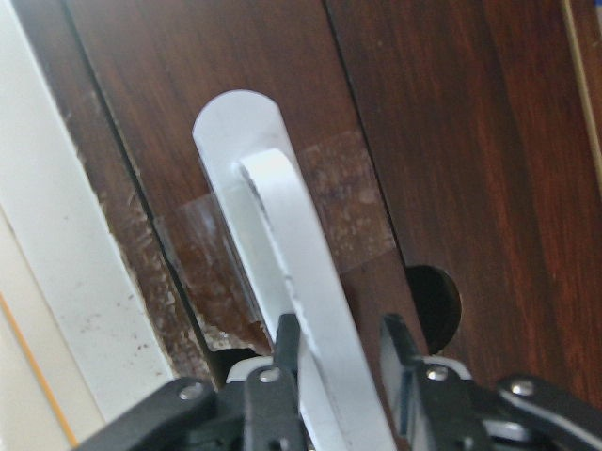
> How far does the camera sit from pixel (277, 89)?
About 5.9 in.
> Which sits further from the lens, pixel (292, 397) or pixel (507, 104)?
Pixel (507, 104).
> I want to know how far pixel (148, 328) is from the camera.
About 6.0 in.
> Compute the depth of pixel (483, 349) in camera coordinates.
About 7.3 in.
